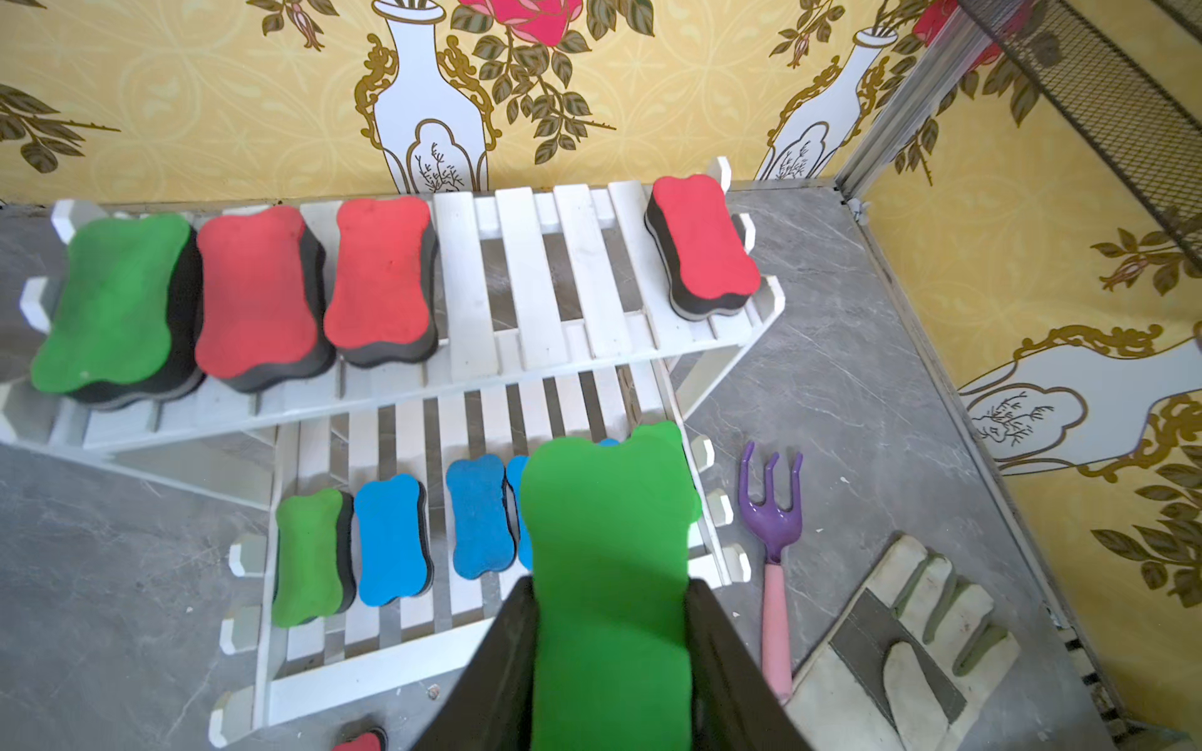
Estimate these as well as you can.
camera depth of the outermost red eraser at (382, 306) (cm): 16
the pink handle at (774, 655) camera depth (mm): 386
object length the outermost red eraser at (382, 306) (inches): 3
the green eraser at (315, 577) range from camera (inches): 10
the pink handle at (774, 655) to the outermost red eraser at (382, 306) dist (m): 0.43
